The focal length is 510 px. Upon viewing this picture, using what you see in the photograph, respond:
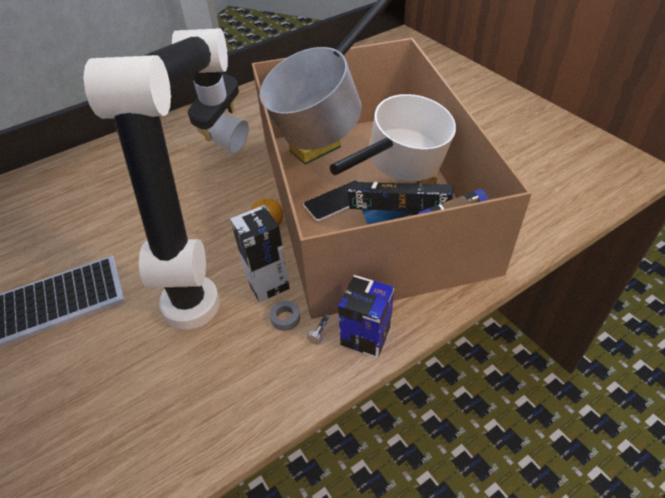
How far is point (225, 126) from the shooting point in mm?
1259

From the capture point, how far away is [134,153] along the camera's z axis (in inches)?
30.36

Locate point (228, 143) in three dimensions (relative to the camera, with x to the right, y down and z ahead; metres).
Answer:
(-0.257, -0.261, 1.262)

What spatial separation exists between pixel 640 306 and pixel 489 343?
2.171 ft

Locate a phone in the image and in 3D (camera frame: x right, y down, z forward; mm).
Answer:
(328, 202), at (-9, -106, 1182)

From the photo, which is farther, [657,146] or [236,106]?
[236,106]

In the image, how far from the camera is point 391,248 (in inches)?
34.83

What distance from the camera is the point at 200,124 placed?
1.174 metres

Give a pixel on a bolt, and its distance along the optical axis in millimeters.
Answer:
[316, 334], 925 millimeters

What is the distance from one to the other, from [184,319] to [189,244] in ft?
0.510

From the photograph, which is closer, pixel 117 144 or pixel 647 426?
pixel 117 144

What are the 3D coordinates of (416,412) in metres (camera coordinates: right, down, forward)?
(0.302, 0.584, 1.833)

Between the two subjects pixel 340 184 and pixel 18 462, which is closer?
pixel 18 462

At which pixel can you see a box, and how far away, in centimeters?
[261,252], 92.0 centimeters

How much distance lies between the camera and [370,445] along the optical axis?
1761mm

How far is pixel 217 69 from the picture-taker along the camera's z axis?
1.065 meters

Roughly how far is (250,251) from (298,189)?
1.191 feet

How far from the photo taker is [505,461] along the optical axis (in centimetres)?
170.5

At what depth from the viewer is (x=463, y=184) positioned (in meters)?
1.130

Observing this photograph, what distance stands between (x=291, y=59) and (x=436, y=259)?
573 millimetres
